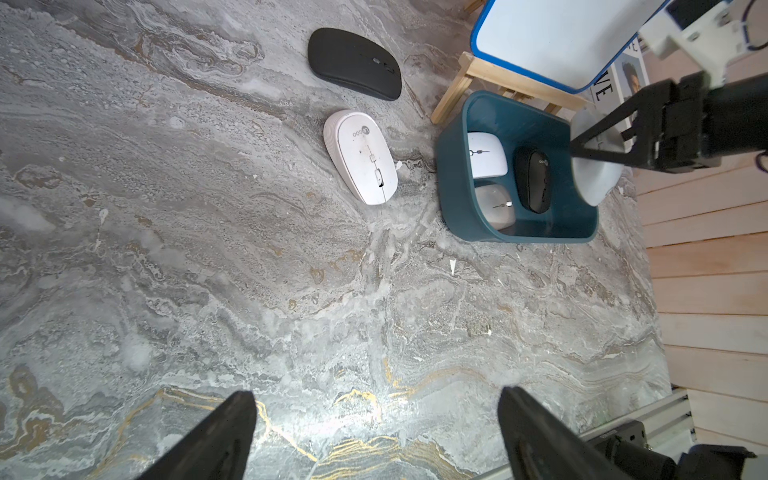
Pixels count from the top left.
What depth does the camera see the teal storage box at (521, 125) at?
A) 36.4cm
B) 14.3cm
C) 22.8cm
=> A
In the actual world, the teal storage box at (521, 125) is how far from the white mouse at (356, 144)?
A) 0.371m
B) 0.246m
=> B
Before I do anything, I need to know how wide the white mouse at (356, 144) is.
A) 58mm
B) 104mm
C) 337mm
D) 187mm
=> A
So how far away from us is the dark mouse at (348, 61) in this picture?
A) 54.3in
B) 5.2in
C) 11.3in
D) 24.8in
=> C
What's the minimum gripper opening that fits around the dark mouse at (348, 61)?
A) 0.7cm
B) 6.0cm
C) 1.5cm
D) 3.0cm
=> B
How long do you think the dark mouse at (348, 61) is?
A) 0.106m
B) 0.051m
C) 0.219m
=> A
